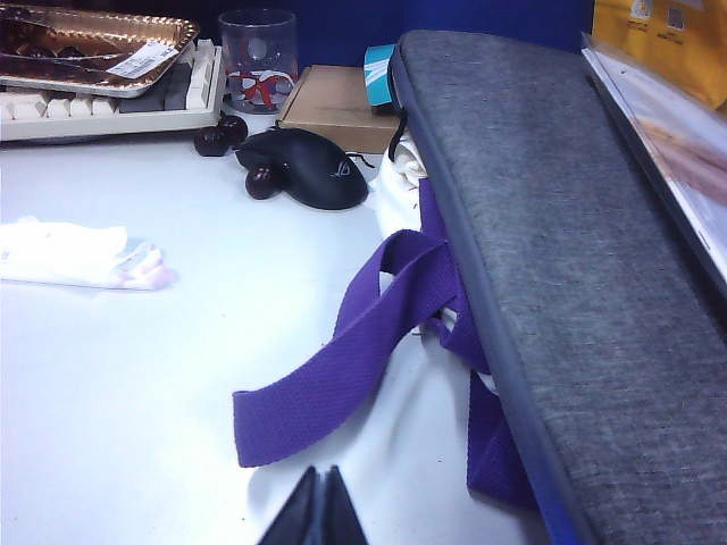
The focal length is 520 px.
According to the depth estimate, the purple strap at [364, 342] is 219 mm from the camera.
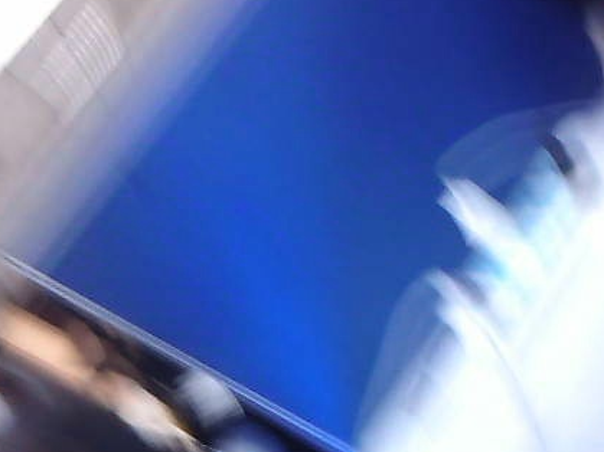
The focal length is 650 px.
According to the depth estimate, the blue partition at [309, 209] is 785 mm from the camera.
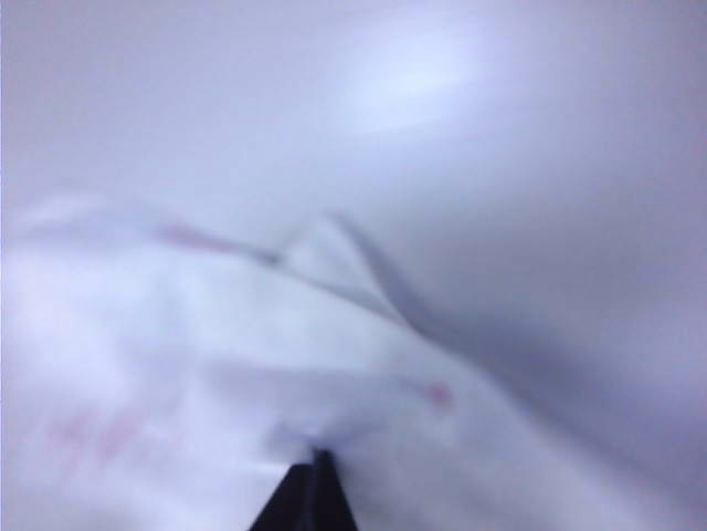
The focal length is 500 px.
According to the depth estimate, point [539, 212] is 80 mm from the camera.
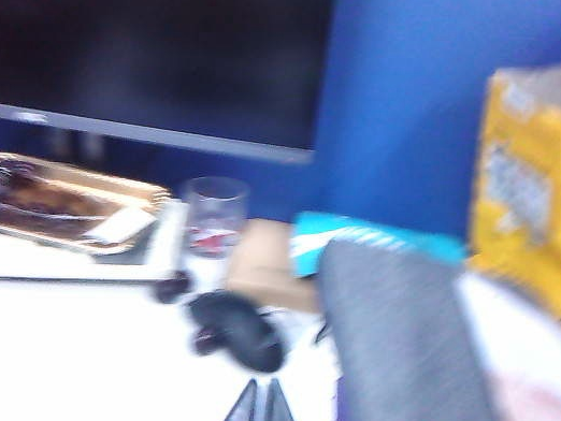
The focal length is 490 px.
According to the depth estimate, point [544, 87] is 508 mm from the camera.
